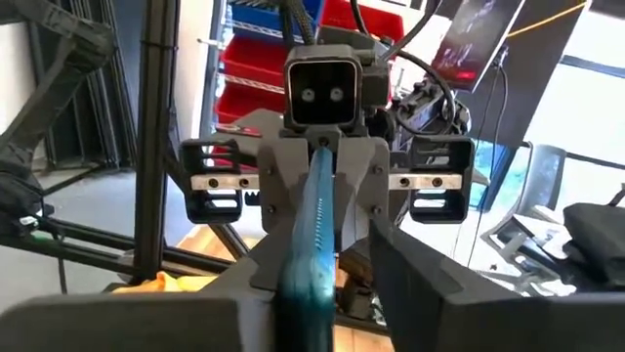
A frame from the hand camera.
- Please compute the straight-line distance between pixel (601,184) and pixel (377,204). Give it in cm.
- 441.0 cm
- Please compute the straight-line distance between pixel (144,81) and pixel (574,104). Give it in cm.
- 399.3 cm
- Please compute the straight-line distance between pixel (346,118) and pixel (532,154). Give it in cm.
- 219.0 cm
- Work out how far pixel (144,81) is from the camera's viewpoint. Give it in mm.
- 421 mm
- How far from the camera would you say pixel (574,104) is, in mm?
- 3143 mm
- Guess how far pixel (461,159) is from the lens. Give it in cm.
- 20.0 cm
